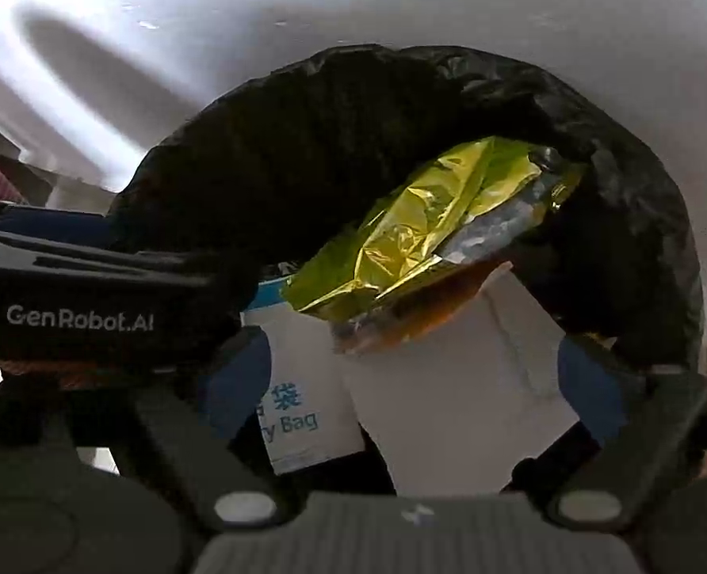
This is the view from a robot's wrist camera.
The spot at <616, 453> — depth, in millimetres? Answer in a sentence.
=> The spot at <616, 453> lies at roughly 67 mm from the camera.
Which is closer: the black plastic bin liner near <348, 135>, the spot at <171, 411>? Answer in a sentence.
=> Looking at the black plastic bin liner near <348, 135> and the spot at <171, 411>, the camera sits closer to the spot at <171, 411>.
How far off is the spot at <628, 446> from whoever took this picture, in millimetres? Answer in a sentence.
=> The distance from the camera to the spot at <628, 446> is 68 mm.
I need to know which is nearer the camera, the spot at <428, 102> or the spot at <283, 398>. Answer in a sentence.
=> Of the spot at <428, 102> and the spot at <283, 398>, the lower depth value goes to the spot at <428, 102>.
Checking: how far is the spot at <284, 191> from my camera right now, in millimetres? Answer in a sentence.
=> The estimated depth of the spot at <284, 191> from the camera is 346 mm.
